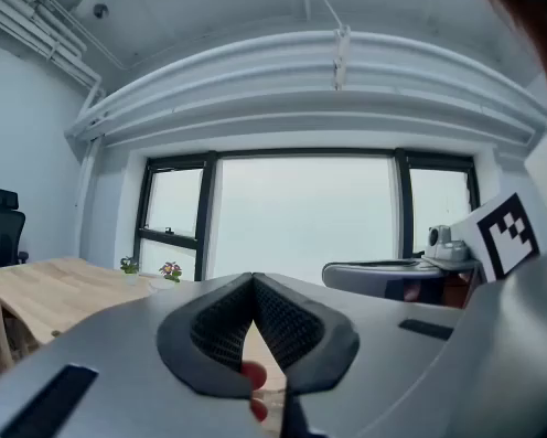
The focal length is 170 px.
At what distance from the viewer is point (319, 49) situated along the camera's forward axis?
574 mm

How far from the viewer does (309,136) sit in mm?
1123

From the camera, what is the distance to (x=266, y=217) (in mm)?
1410

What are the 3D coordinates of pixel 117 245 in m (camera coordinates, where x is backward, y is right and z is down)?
(-1.302, -1.601, 0.341)

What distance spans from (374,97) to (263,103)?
82.0 cm

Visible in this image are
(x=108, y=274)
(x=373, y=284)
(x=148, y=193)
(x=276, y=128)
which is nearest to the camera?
(x=373, y=284)

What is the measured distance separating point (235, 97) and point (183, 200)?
43.52 inches

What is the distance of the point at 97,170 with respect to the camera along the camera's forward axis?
4.600ft

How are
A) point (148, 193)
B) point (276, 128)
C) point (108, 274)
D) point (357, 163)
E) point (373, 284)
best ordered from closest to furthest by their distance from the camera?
point (373, 284) → point (108, 274) → point (276, 128) → point (357, 163) → point (148, 193)

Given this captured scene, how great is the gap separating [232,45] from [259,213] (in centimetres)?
120.3

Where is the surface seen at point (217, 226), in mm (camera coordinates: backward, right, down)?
(-1479, -508, 79)

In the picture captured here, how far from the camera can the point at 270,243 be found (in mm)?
1395

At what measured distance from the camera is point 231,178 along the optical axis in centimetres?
147.5

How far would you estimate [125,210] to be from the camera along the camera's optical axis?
1.365 meters

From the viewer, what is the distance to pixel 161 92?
0.849 meters

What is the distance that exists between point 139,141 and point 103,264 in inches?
57.82

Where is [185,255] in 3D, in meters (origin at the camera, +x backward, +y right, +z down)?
(-1.495, -0.846, 0.380)

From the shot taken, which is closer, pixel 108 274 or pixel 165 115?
pixel 108 274

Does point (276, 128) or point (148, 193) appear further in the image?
point (148, 193)

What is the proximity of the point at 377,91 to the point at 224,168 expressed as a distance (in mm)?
1396

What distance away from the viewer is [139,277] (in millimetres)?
801

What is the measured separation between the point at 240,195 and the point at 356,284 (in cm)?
139.1
